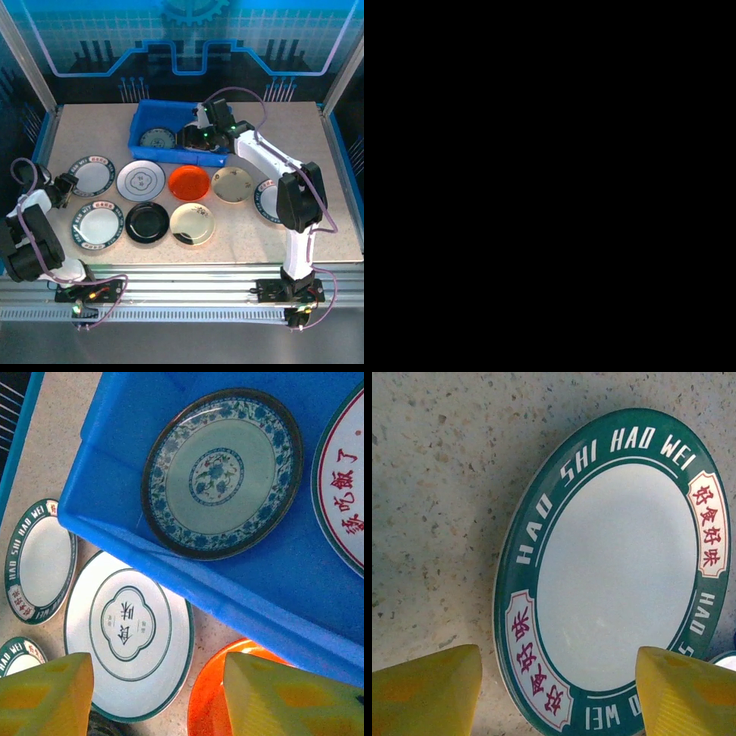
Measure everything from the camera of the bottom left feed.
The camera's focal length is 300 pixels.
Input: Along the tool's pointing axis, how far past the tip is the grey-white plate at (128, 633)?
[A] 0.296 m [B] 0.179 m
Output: B
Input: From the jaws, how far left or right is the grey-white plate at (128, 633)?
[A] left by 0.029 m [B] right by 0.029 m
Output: A
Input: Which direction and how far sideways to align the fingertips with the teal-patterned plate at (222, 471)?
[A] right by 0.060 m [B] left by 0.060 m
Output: A
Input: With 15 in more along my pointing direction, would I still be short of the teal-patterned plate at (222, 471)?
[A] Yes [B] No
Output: B
